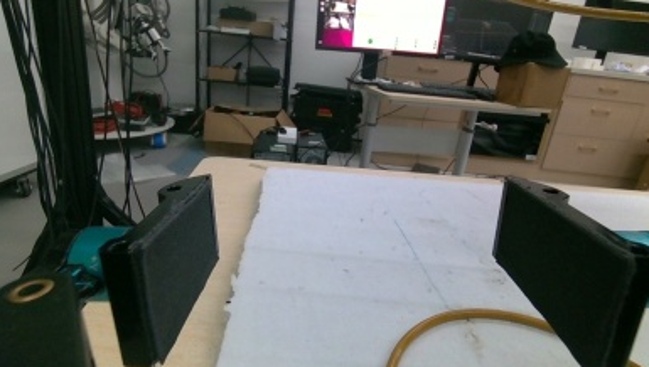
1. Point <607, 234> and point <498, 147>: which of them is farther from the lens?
Point <498, 147>.
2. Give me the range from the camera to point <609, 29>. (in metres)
Approx. 2.88 meters.
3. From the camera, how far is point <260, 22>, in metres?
Approx. 2.96 meters.
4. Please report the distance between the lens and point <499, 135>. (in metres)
Approx. 2.81 meters.
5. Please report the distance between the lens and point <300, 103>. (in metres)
Approx. 2.89 meters.
